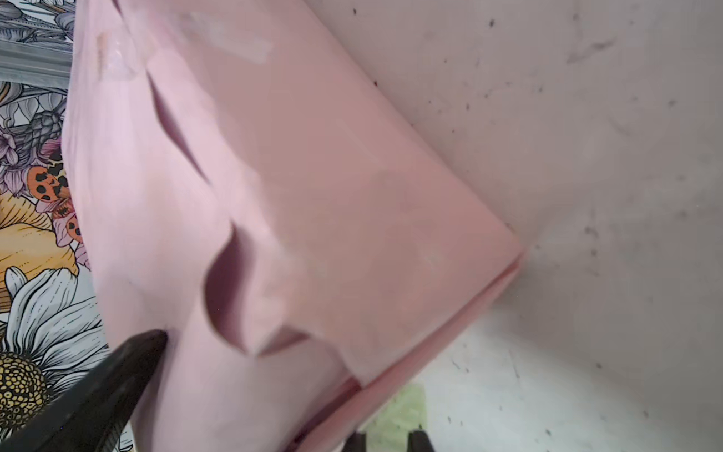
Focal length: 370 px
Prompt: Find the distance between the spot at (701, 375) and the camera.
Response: 75 mm.

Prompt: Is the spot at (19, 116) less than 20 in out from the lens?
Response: No.

